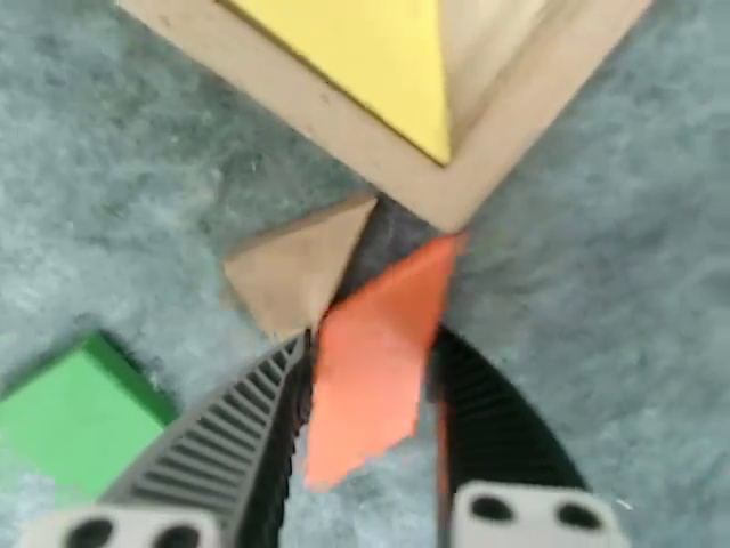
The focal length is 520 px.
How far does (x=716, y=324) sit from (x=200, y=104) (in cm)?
11.7

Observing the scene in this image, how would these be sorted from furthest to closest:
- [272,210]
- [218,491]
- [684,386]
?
[684,386], [272,210], [218,491]

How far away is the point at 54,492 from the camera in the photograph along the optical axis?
0.132m

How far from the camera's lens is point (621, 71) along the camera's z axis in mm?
88

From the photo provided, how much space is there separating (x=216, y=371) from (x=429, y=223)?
2.27 inches

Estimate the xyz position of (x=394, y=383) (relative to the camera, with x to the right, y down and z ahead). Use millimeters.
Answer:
(9, 25, 114)

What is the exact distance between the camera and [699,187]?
0.099 meters

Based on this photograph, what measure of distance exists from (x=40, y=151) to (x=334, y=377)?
7.2cm

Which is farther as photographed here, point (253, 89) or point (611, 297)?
point (611, 297)

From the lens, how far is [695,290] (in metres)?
0.111

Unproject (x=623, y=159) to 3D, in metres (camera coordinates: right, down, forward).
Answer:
(0.050, -0.020, 0.096)

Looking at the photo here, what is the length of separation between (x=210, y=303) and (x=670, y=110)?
3.69 inches

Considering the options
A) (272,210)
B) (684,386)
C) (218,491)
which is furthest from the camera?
(684,386)

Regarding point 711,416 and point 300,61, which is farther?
point 711,416

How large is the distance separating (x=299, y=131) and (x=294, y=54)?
0.013 m

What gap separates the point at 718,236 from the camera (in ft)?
0.343

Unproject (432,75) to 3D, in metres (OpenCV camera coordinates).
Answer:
(0.013, -0.031, 0.084)

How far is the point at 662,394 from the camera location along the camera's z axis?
12.5cm

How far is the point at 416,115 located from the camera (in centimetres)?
8.7

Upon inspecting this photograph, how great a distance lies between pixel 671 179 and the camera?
0.098m

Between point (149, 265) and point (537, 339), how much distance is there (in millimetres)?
85

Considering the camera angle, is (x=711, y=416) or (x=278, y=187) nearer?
(x=278, y=187)

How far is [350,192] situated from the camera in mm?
98
